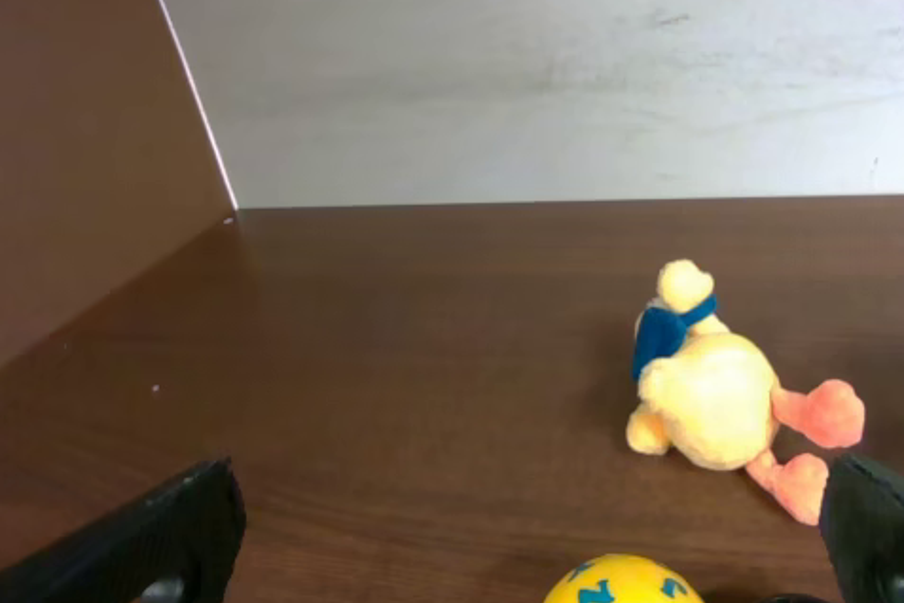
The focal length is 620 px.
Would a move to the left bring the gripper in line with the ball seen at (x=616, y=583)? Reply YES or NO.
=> NO
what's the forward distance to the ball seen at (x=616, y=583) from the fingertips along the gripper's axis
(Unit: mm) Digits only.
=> 65
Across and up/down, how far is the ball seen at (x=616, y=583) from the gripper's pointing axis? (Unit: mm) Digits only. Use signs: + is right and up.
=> (27, -108)
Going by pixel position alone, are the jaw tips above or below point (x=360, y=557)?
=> above
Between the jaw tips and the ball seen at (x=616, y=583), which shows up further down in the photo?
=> the ball seen at (x=616, y=583)
